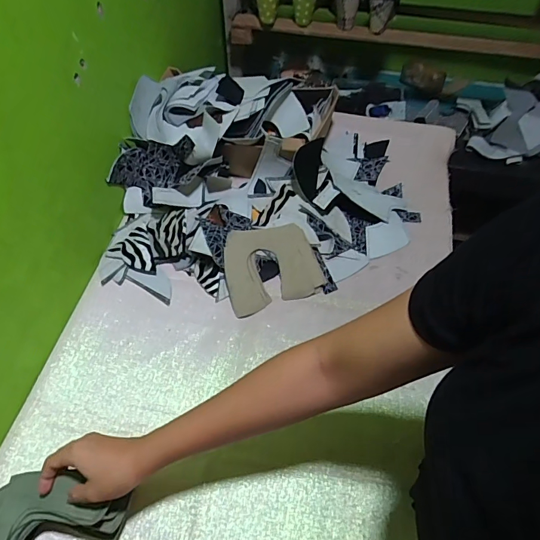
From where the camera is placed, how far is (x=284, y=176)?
80.6 centimetres

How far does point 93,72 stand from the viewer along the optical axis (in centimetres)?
62.7

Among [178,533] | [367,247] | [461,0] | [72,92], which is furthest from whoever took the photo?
[461,0]

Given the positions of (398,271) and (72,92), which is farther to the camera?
(398,271)

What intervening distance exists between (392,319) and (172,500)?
37.3 centimetres

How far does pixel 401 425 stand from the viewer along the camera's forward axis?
1.894ft

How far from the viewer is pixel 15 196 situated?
0.517m

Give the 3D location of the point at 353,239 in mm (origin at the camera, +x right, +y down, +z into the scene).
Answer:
(151, -56, 767)

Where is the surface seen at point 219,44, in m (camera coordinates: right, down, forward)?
(-0.157, -0.700, 1.309)

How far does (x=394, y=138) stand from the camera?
93.8cm

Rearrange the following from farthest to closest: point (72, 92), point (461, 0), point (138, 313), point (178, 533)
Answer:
point (461, 0) > point (138, 313) > point (72, 92) > point (178, 533)

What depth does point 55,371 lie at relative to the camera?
2.015 ft

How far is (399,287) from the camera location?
72.2cm

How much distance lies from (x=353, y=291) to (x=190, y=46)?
3.207ft

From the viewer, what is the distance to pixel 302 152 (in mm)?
761

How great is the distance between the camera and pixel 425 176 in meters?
0.878

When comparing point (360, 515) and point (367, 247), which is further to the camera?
point (367, 247)

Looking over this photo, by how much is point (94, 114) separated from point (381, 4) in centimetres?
69.0

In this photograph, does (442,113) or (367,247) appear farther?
(442,113)

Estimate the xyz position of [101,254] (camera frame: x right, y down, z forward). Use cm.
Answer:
(-28.6, -2.7, 71.9)

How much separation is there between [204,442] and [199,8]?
117.6 cm

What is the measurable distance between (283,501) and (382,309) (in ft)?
1.012

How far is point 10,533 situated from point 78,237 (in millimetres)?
388
